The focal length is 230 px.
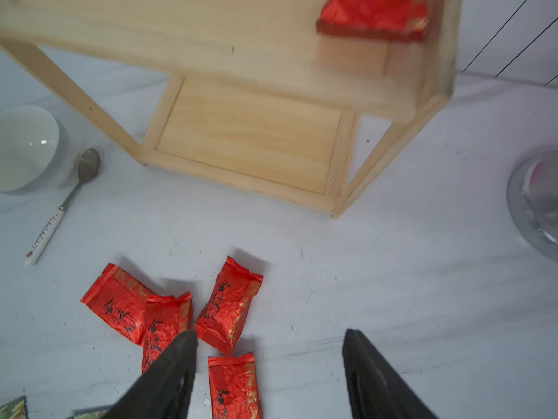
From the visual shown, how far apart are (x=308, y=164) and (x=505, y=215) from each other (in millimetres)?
285

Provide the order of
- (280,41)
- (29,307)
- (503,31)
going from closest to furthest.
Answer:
(280,41), (29,307), (503,31)

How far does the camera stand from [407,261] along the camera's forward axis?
1.060ft

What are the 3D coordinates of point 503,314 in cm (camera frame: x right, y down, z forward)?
(28.3, 12.3, 30.5)

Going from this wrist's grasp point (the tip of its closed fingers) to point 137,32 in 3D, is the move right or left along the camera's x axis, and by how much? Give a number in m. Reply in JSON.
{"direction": "left", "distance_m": 0.089}

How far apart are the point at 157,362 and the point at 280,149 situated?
1.005 ft

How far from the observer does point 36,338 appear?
0.967 feet

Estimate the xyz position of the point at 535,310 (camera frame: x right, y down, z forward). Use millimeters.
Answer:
(323, 119, 306)

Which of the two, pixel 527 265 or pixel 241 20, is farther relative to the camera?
pixel 527 265

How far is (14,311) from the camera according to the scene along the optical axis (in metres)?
0.304

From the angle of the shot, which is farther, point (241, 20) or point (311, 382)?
point (311, 382)

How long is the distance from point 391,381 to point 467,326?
1.056ft

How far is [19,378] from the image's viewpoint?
282 mm

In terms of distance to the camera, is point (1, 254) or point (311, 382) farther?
point (1, 254)

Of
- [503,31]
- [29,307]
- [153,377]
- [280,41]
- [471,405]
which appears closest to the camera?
[153,377]

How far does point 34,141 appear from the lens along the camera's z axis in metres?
0.323

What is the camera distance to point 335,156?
1.125ft

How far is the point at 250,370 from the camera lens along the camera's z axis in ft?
0.892

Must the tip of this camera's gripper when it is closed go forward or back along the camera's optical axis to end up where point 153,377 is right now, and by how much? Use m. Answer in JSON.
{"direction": "back", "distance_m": 0.027}

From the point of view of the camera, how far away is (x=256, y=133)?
358mm

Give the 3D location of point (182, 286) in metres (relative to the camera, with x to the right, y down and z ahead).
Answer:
(-0.132, 0.098, 0.315)

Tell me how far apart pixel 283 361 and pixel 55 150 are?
39.4cm

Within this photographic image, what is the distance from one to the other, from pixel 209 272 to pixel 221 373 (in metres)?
0.112

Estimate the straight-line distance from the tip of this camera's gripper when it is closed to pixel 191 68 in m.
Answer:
0.148

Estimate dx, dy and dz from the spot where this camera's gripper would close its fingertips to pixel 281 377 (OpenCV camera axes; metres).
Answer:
(0.005, 0.140, 0.190)

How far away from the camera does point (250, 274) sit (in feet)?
0.964

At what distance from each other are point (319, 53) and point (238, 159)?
216mm
